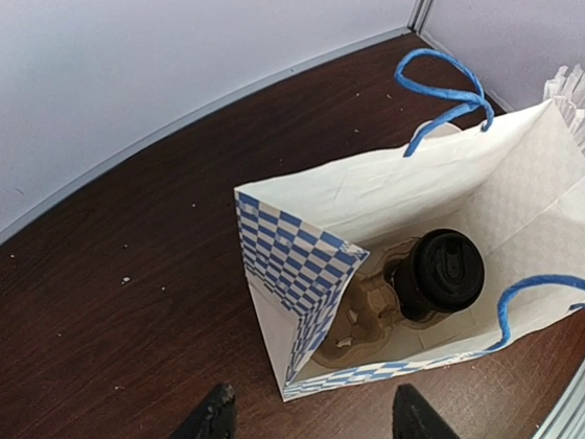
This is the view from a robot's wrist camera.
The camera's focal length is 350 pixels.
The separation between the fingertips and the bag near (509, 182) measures 32 cm.
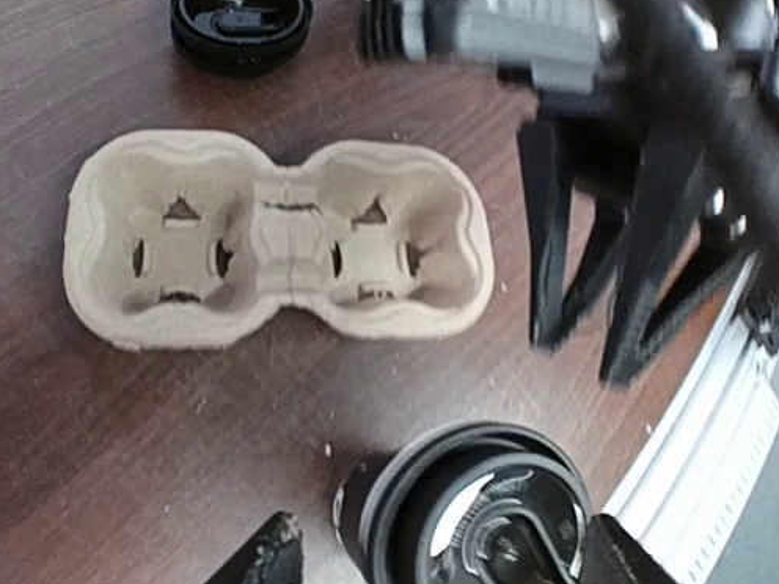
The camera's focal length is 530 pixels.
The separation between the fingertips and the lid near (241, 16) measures 32 cm.
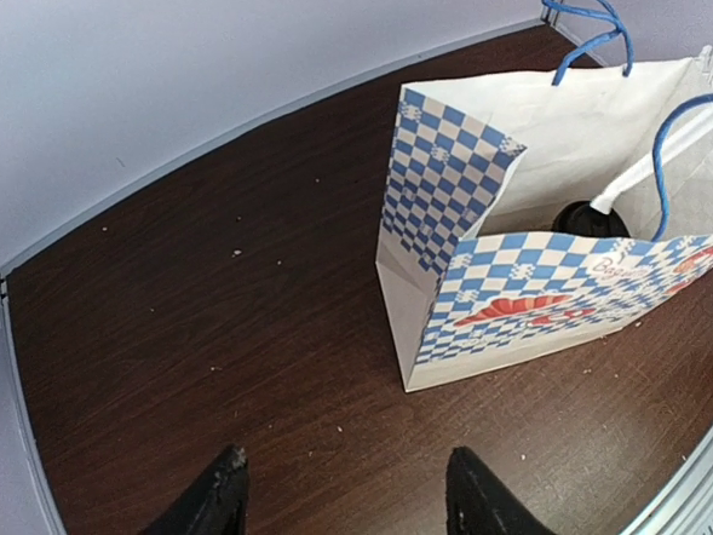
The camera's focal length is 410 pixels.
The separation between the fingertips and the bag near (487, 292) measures 14 cm.
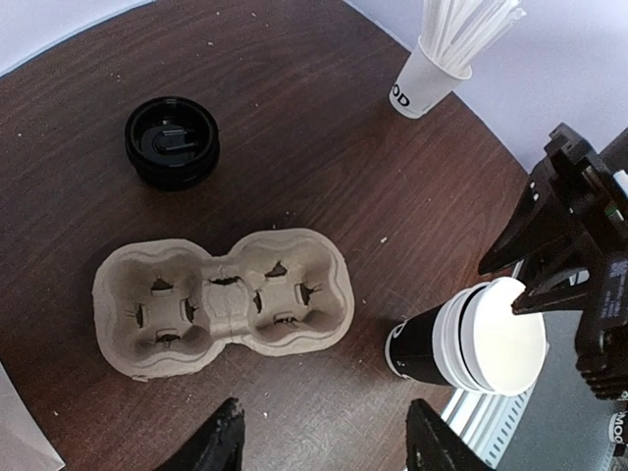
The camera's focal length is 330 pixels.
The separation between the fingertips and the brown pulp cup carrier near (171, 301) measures 22 cm.
